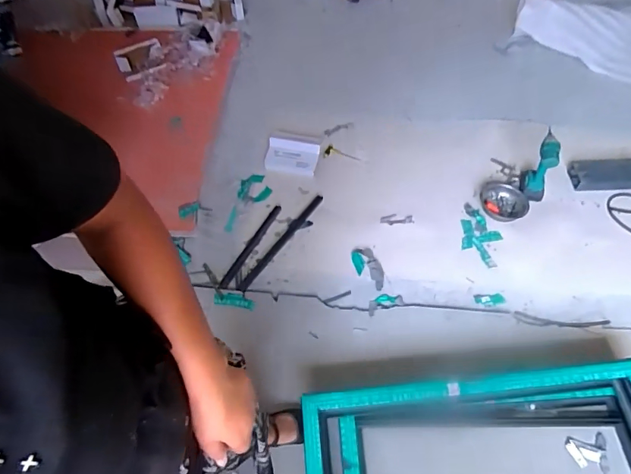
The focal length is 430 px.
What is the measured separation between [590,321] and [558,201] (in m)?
0.496

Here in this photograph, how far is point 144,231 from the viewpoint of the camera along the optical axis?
0.422 m

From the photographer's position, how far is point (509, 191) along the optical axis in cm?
170.1

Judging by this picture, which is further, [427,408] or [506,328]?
[506,328]

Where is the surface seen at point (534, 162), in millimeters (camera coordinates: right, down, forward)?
(898, -305, 1736)

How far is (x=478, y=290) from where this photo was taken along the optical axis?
1.528 m

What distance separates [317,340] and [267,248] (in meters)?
0.404

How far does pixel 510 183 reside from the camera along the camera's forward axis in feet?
5.676

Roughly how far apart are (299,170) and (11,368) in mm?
1621

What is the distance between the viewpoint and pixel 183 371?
441 millimetres

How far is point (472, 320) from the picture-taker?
4.845 ft

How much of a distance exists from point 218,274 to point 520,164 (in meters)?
1.297

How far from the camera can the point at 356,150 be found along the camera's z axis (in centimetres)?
185.0

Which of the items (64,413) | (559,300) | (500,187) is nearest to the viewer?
(64,413)

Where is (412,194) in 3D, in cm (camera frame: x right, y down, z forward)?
(39.8, -17.4, 173.5)

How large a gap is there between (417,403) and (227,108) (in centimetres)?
160.3

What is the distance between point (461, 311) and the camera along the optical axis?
148.8cm

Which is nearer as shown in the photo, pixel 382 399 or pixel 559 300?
pixel 382 399

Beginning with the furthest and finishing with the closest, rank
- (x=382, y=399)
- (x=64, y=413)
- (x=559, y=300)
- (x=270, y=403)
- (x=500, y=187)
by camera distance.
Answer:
(x=500, y=187), (x=559, y=300), (x=270, y=403), (x=382, y=399), (x=64, y=413)

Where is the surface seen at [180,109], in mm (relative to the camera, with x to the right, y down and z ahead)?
(-655, -619, 2088)

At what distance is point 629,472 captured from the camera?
1.225 m

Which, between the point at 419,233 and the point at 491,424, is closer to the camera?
the point at 491,424

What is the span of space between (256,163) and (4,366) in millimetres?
1673
